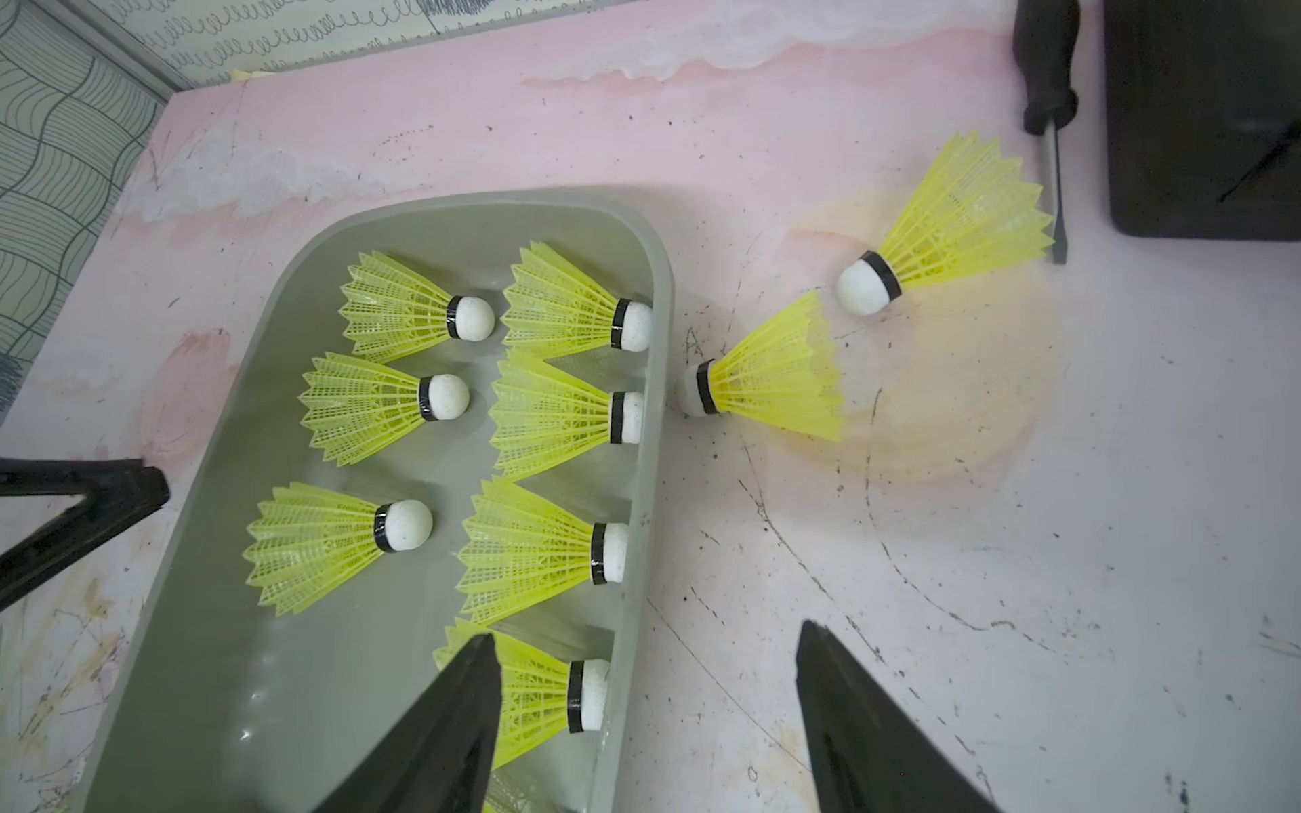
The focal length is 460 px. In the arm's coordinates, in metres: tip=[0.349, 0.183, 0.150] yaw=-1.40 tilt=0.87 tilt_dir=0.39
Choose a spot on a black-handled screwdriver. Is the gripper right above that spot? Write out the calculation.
Black-handled screwdriver: at (1045, 70)
Going straight down, the gripper lands at: (719, 623)
Error right in the picture ≈ 0.183 m
Error up in the picture ≈ 0.241 m
Picture right, in the arm's axes = (cos(yaw), sin(yaw)) = (cos(-1.40), sin(-1.40)) = (0.170, -0.985)
Picture up, in the arm's axes = (-sin(yaw), cos(yaw)) = (0.985, 0.170)
Move = error right · picture right + error up · picture up = 0.183 · (0.170, -0.985) + 0.241 · (0.985, 0.170) = (0.268, -0.139) m
Target = tip + move = (0.349, 0.183) + (0.268, -0.139) = (0.617, 0.044) m
Distance to move = √(0.268² + (-0.139)²) = 0.302 m
Lined up (within 0.02 m)? 0.302 ≥ 0.02, so no
